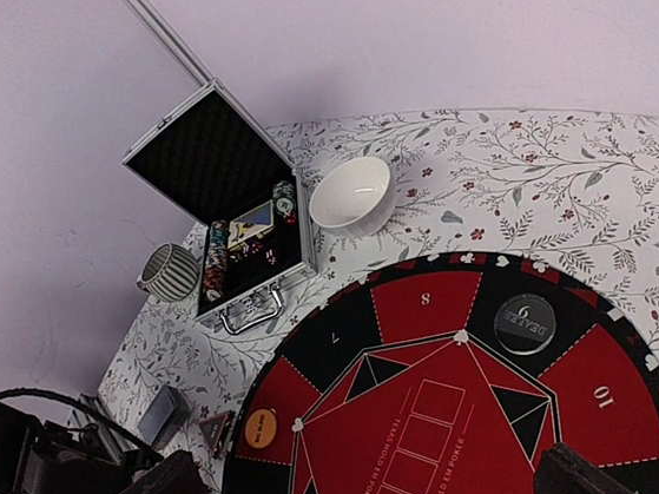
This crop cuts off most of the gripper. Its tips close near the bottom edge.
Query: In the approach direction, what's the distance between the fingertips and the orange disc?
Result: Approx. 25.5 cm.
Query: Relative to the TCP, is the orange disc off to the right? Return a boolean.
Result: False
